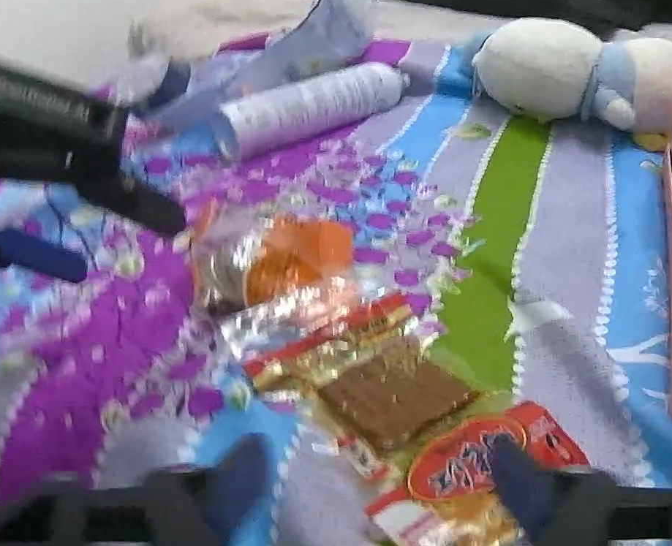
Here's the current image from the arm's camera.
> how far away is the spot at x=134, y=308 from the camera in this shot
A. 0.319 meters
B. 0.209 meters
A.
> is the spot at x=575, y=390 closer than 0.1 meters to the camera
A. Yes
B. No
B.
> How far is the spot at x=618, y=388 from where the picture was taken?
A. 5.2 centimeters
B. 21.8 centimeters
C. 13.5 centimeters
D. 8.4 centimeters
B.
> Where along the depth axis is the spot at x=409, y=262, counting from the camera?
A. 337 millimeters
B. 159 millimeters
A.
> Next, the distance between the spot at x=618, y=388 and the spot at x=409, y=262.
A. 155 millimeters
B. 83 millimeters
A.
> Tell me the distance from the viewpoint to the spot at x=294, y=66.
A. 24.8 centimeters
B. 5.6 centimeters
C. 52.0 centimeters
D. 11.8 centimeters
C.
